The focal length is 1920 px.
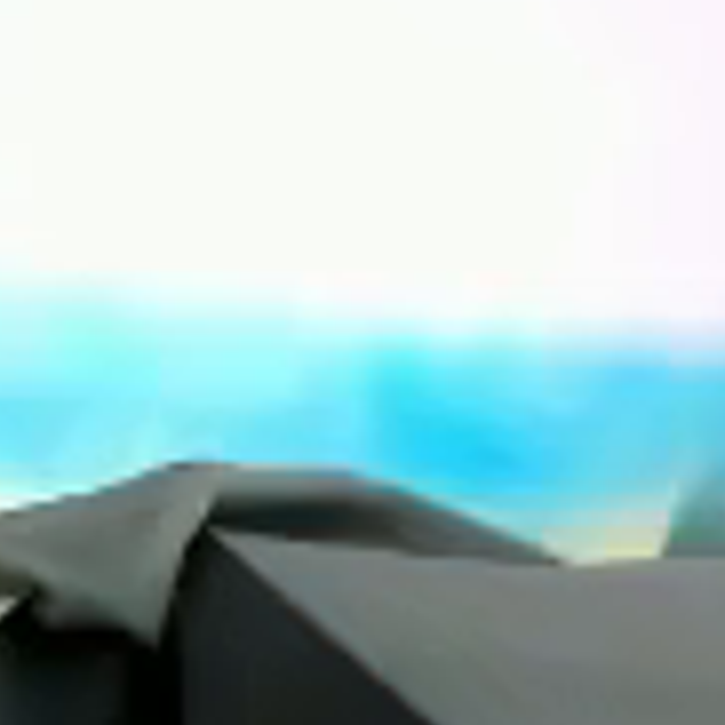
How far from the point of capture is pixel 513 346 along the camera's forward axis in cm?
78.7

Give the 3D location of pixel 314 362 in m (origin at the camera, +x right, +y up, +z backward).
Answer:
(-0.018, 0.000, -0.740)

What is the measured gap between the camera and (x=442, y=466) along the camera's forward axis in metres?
0.748

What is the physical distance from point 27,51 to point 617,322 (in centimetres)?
27.3

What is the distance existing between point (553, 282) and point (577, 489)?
0.293ft

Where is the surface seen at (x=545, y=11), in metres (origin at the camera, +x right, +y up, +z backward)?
(0.077, 0.149, -0.825)

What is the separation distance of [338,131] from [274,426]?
0.423 feet

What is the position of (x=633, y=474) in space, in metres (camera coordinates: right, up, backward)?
(0.107, -0.044, -0.791)

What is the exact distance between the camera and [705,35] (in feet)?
2.841

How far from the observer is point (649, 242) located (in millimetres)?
836

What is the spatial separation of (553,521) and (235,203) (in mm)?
175

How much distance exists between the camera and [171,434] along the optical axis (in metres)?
0.697

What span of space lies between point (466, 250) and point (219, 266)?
11.2 cm

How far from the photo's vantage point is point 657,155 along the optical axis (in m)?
0.846

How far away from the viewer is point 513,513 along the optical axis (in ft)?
2.472

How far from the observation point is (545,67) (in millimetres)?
822

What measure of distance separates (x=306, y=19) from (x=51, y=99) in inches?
4.58

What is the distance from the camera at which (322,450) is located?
725 millimetres
